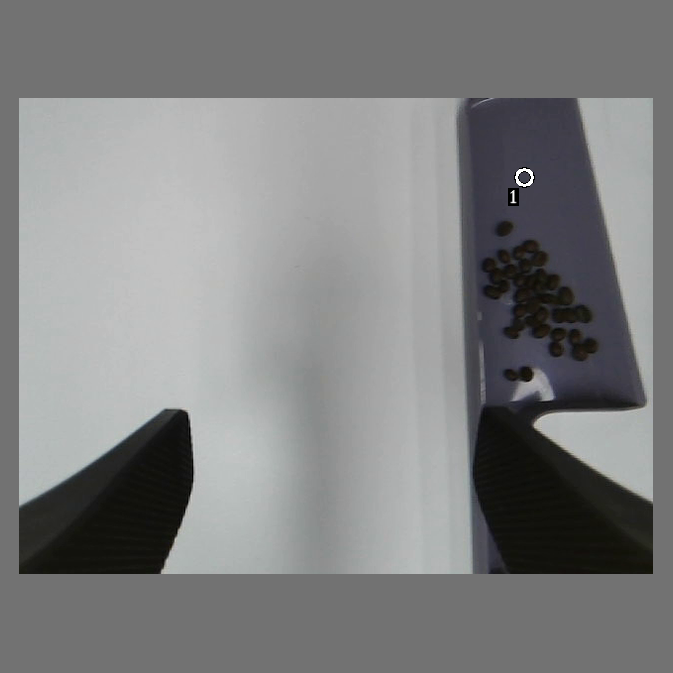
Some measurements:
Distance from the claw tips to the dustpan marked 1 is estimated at 27.5 cm.
